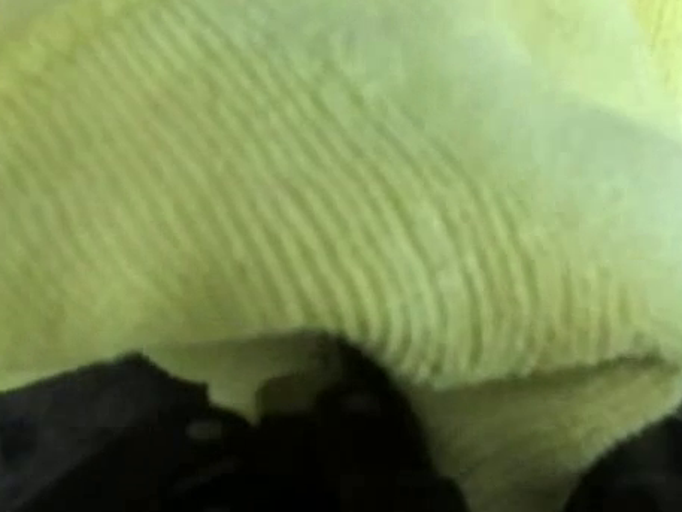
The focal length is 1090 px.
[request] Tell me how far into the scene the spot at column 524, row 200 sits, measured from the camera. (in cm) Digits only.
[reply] 11
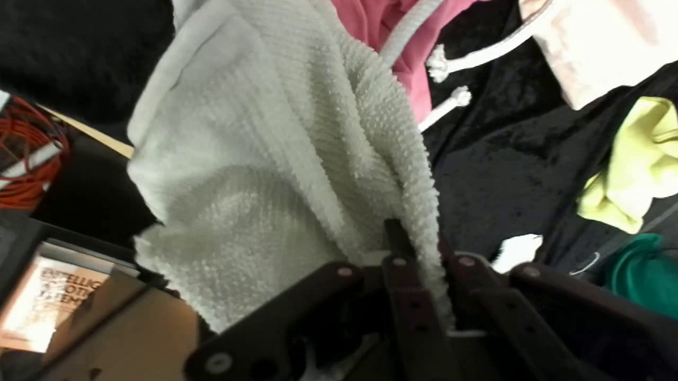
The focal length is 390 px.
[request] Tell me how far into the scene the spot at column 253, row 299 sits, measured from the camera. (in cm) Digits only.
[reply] 15
